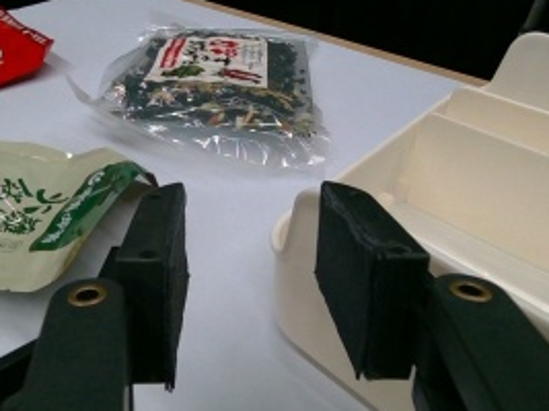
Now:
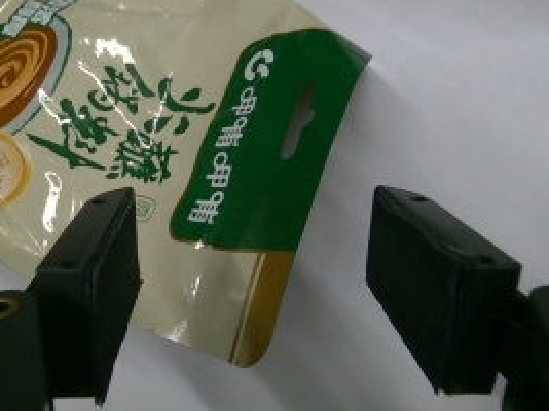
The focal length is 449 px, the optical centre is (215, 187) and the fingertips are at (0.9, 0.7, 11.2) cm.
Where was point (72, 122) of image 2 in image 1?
out of view
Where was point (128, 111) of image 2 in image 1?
[14, 202]
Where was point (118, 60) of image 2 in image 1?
[13, 176]
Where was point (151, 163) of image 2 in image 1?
[23, 226]
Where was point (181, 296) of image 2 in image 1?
[29, 271]
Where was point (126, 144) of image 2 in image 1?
[9, 217]
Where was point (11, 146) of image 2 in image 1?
out of view
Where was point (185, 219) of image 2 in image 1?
[40, 243]
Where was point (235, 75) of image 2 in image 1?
[82, 184]
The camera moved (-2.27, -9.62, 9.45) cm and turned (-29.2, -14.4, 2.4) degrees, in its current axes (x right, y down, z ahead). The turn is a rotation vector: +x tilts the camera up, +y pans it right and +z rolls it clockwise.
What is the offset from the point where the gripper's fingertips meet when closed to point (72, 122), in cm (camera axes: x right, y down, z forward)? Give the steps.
Same point in image 1: out of view, so can't triangulate
Depth by eye ~ 15.8 cm
Right of the camera = (x - centre x) * depth / focal length = (72 - 215) * 15.8 / 449 = -5.0 cm
Down from the camera = (y - centre y) * depth / focal length = (122 - 187) * 15.8 / 449 = -2.3 cm
Offset = (right, down, depth) - fingertips = (-5.0, -2.3, 15.8) - (0.9, 0.7, 11.2) = (-5.9, -3.0, 4.6) cm
Between the fingers? no
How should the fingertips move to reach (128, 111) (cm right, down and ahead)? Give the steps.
Same point in image 1: (14, 202)
Lens distortion: small
With the camera's turn undone = (14, 202) rotated by (29.2, 14.4, -2.4) degrees = (121, -30)
Shift in y = -30 - 111 = -141 px
Pixels from centre = -30 - 187 = -217 px
Depth = (focal length * move down - pixels from centre * move ahead) / shift = (449 * (-9.62) - (-217) * 9.45) / (-141) = (-4319.38 - (-2050.65)) / (-141) = -2268.73 / (-141) = 16.1 cm
Right of the camera = (x - centre x) * depth / focal length = (128 - 215) * 16.1 / 449 = -3.1 cm
Down from the camera = (y - centre y) * depth / focal length = (111 - 187) * 16.1 / 449 = -2.7 cm
Offset = (right, down, depth) - fingertips = (-3.1, -2.7, 16.1) - (0.9, 0.7, 11.2) = (-4.0, -3.4, 4.9) cm
Between the fingers? no
